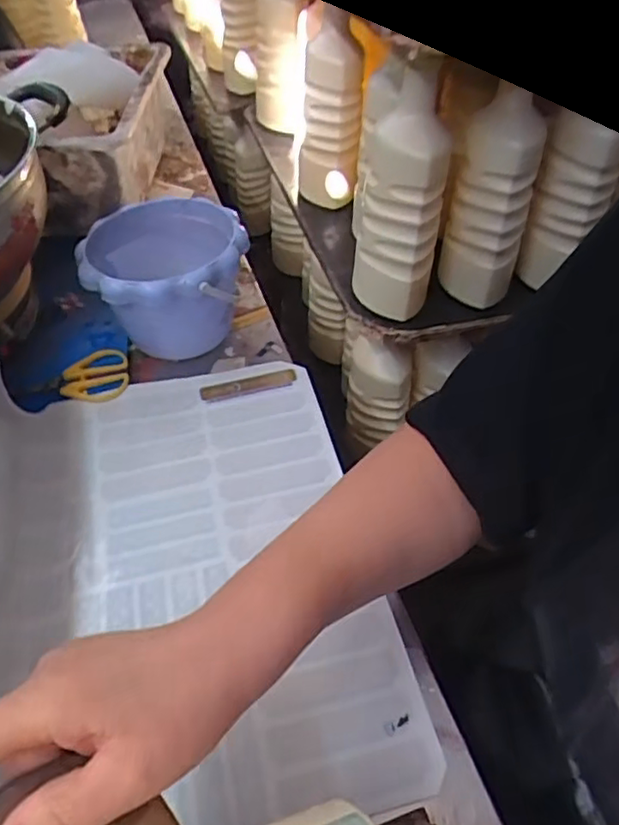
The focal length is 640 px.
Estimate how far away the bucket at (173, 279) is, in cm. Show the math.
Opposite edges: (75, 251), (248, 251)
Physical span ≈ 17.4 cm
Span in the image = 248 - 75 = 173 px
Depth = focal length * physical span / span in the image = 640 * 17.4 / 173 = 64.4 cm
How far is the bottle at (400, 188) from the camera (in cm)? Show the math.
Opposite edges: (426, 54), (383, 318)
Physical span ≈ 24.6 cm
Span in the image = sqrt((426 - 383)^2 + (318 - 54)^2) = 267 px
Depth = focal length * physical span / span in the image = 640 * 24.6 / 267 = 59.0 cm
